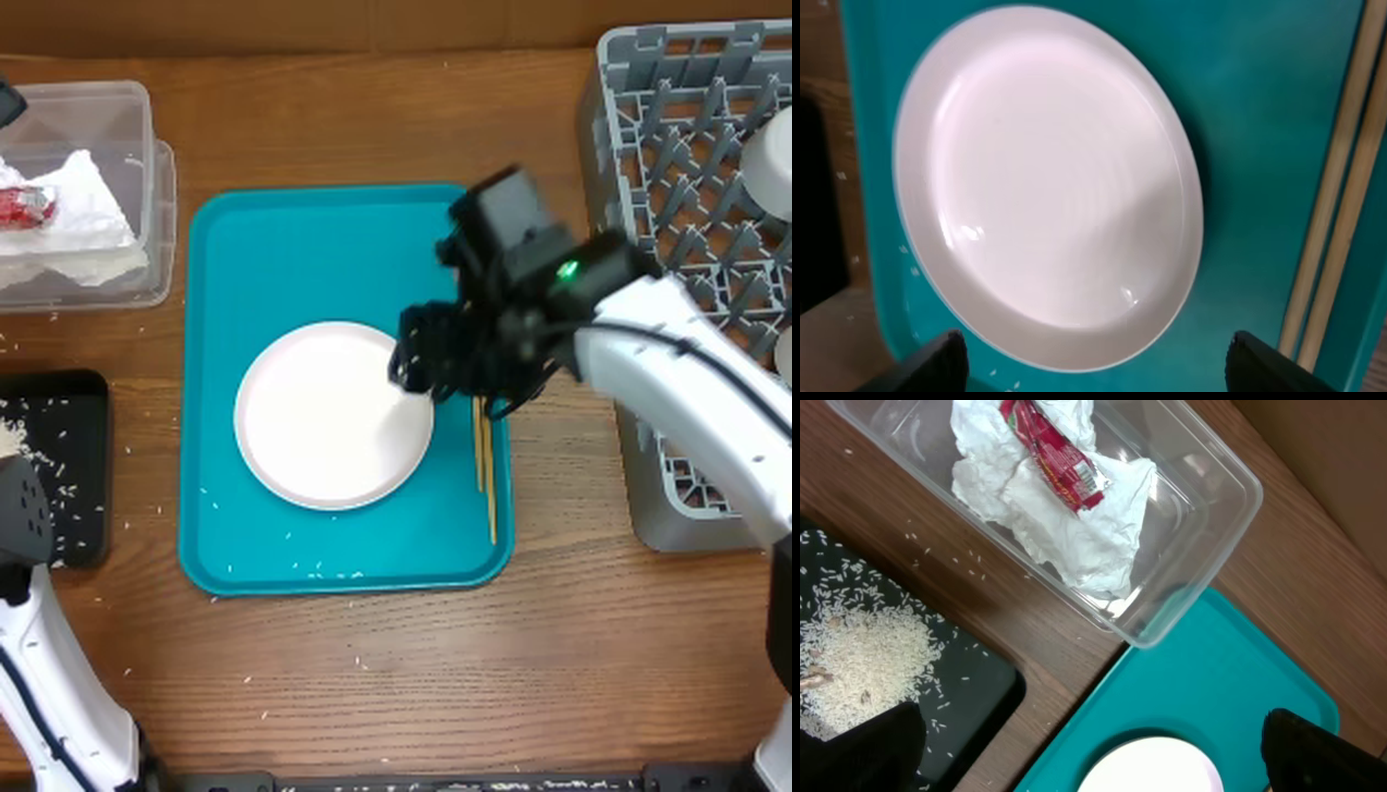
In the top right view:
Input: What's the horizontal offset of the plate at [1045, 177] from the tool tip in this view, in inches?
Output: It's 1.1 inches left.
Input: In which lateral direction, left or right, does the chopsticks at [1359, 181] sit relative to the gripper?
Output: Right, no doubt.
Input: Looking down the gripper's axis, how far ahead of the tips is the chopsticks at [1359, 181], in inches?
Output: About 2.5 inches, forward only.
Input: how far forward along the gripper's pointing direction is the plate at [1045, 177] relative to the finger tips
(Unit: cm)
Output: It's 12.2 centimetres.
